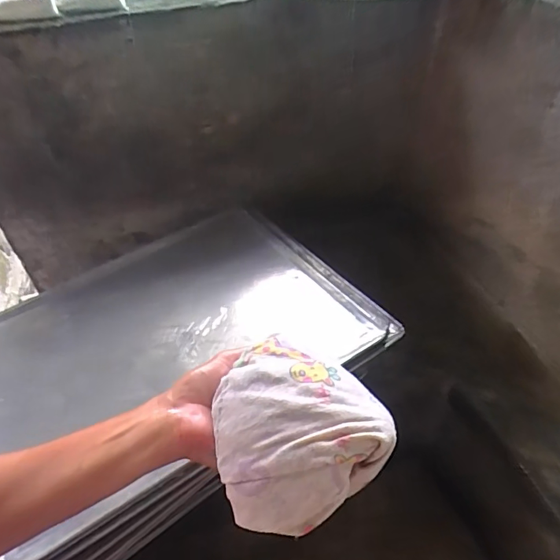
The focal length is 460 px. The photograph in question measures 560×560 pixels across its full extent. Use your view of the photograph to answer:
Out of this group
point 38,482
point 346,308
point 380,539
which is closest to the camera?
point 38,482

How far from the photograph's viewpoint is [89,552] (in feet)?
1.314

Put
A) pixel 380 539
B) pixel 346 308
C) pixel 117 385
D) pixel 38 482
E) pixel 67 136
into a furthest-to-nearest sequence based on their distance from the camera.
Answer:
1. pixel 380 539
2. pixel 67 136
3. pixel 346 308
4. pixel 117 385
5. pixel 38 482

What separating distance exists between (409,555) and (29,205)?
0.789 meters

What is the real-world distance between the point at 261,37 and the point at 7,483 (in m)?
0.603

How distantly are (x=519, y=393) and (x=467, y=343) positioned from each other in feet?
0.353

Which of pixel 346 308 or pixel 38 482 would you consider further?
pixel 346 308

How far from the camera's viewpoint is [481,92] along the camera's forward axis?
0.707 metres

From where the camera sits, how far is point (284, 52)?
72.4cm

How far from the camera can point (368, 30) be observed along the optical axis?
2.215ft

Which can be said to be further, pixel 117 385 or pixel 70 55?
pixel 70 55

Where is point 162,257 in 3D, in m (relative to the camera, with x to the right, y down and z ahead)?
(-0.178, -0.033, 0.684)

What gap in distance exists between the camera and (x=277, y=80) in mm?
697

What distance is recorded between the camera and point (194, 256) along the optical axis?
69.0cm

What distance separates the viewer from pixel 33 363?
0.531 meters

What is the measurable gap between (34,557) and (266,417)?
303 mm

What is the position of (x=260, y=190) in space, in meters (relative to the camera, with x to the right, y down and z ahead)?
(-0.037, -0.158, 0.827)

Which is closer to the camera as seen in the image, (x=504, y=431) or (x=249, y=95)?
(x=504, y=431)

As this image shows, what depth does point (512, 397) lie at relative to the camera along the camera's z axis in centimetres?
61.8

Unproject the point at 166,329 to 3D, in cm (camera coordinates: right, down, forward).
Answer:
(-14.6, 6.4, 58.1)

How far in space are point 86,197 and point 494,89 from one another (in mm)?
616

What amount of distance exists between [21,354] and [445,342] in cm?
59.7

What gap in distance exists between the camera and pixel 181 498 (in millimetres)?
443
